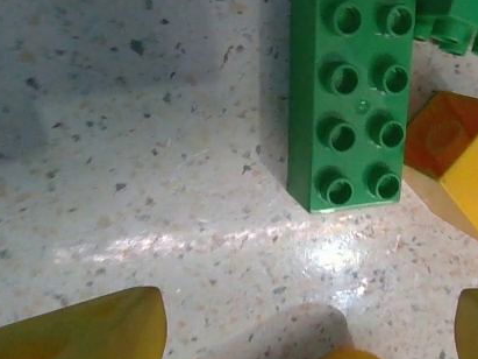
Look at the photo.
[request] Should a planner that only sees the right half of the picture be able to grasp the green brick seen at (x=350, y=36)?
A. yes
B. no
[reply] A. yes
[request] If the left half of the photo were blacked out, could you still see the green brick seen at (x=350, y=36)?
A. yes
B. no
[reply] A. yes
